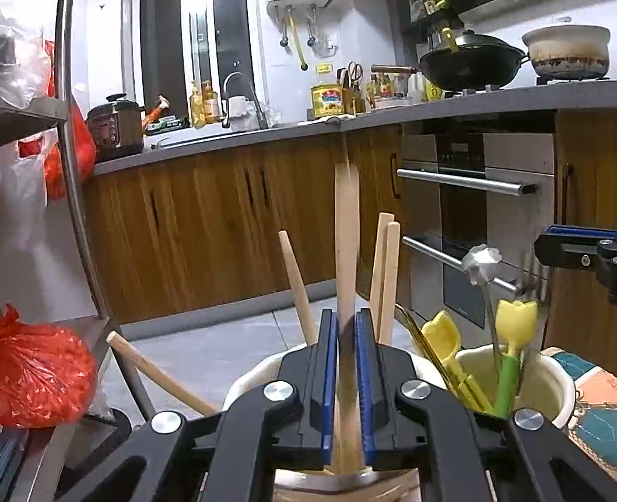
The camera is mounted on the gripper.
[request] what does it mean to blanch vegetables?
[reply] boil them briefly, then cool them in ice water
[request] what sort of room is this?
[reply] a home kitchen
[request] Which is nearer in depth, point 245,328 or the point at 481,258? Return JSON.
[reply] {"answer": "point at 481,258"}
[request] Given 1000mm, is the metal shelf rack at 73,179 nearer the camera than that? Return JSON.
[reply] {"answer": true}
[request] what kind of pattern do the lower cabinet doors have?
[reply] they have a brown wood grain pattern.
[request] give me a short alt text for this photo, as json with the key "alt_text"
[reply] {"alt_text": "a gripper around a wooden stick standing in a pale container, with a counter and pots behind it"}
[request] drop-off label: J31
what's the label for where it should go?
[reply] J31
